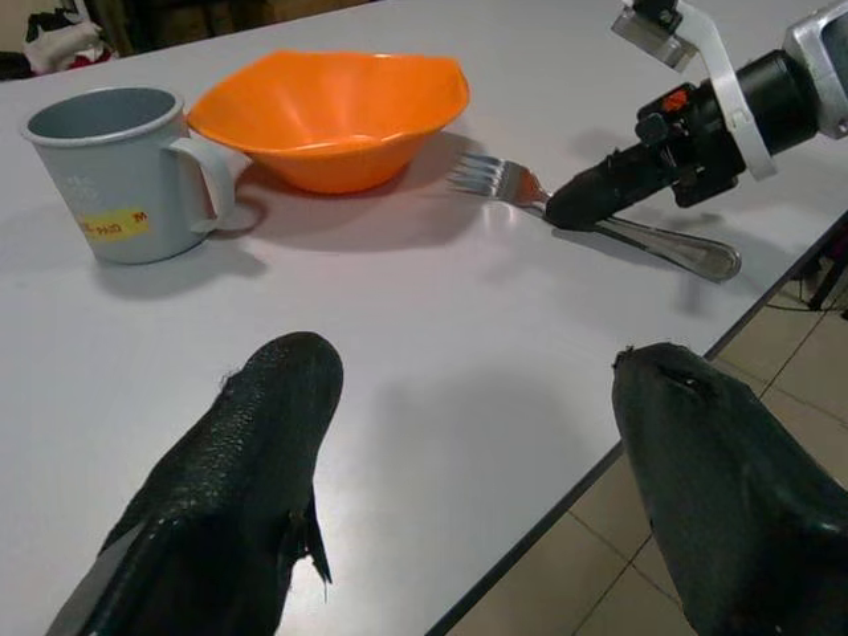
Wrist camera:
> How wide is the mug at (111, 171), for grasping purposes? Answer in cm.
About 7.1cm.
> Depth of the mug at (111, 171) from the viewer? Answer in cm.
Roughly 26.3cm from the viewpoint.
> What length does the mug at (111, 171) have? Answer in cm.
I make the mug at (111, 171) about 10.4cm.
